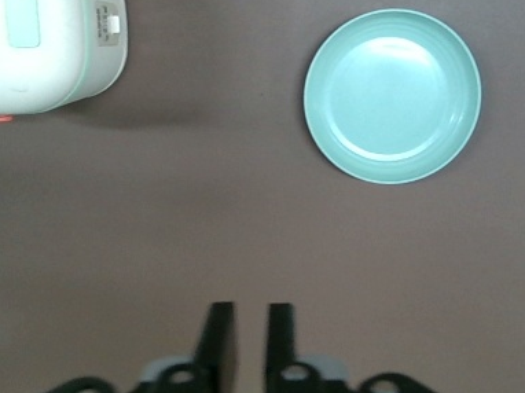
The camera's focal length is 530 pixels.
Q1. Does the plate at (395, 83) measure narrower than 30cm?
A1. yes

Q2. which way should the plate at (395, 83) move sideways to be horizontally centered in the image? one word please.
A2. left

